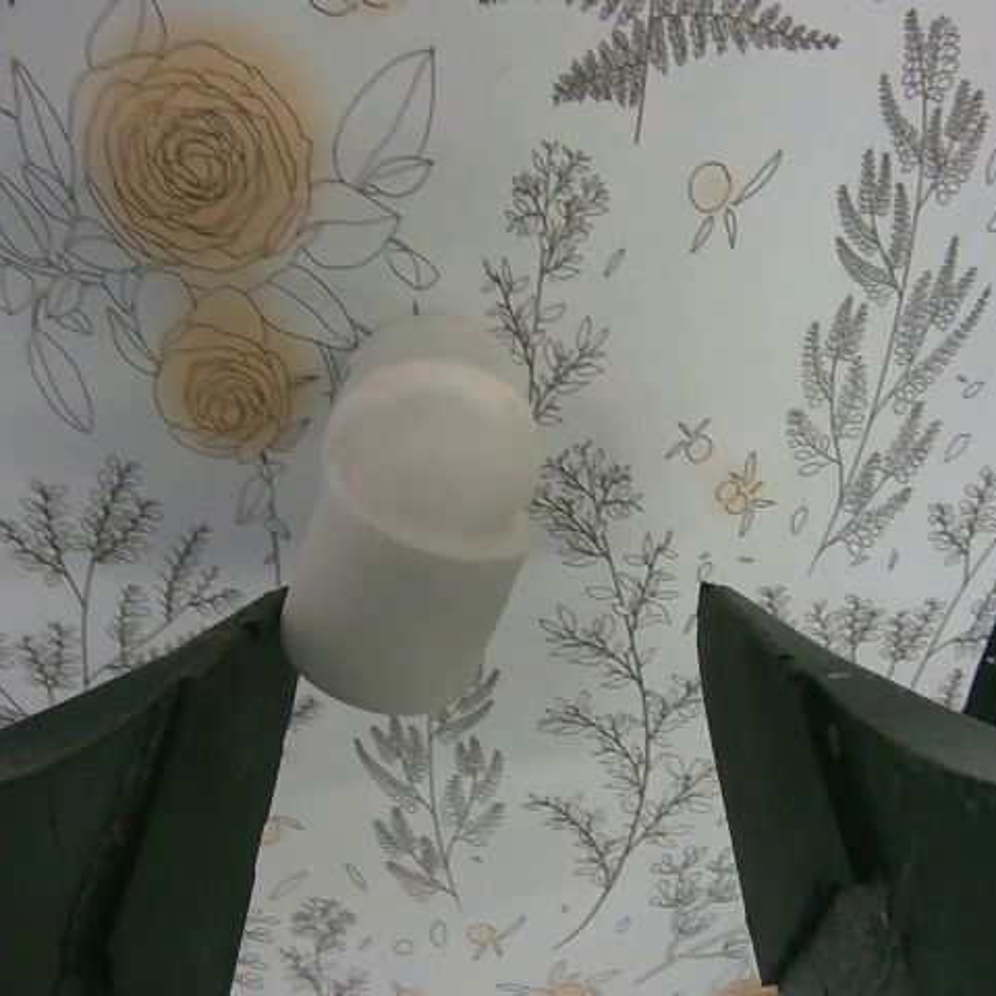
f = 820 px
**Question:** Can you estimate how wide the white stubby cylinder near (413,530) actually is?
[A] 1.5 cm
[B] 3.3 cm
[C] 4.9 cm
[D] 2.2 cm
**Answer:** [B] 3.3 cm

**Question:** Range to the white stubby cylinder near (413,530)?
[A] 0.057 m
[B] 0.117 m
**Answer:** [B] 0.117 m

